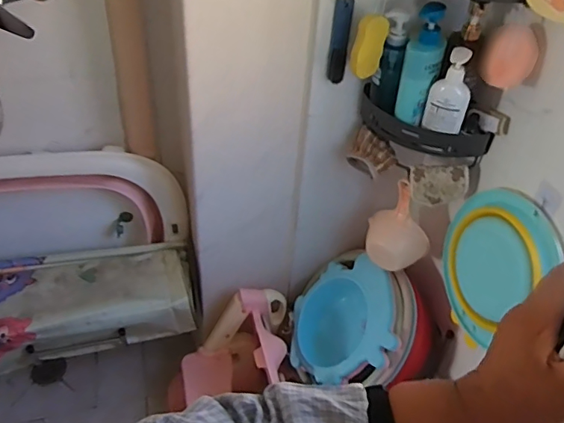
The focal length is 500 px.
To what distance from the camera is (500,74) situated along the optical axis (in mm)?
883

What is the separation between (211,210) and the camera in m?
1.195

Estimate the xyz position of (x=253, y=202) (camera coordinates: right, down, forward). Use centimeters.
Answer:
(-6.9, -2.3, 122.1)

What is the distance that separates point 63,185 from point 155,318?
0.411 meters

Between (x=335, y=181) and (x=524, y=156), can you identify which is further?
(x=335, y=181)

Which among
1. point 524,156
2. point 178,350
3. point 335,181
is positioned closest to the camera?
point 524,156

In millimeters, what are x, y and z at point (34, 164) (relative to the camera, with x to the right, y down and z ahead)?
(-603, -114, 1215)

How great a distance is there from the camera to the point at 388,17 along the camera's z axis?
93.2 cm

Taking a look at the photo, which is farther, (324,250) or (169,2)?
(324,250)

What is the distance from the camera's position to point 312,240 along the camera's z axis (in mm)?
1378

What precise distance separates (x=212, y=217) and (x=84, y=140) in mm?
382

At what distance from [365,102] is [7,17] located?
2.413 feet

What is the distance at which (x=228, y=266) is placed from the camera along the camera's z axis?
1.335m

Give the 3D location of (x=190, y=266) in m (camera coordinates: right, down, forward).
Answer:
(-0.259, 0.156, 1.416)

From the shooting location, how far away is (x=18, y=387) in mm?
1473

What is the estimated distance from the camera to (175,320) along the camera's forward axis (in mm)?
1288

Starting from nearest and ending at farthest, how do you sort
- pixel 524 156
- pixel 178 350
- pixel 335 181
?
1. pixel 524 156
2. pixel 335 181
3. pixel 178 350

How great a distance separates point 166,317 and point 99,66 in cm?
63.6

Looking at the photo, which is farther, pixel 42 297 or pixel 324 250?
pixel 324 250

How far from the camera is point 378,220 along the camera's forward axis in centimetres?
120.7

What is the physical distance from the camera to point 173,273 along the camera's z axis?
1.265 m

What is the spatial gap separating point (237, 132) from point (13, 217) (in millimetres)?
634

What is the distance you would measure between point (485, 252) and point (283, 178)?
477 mm
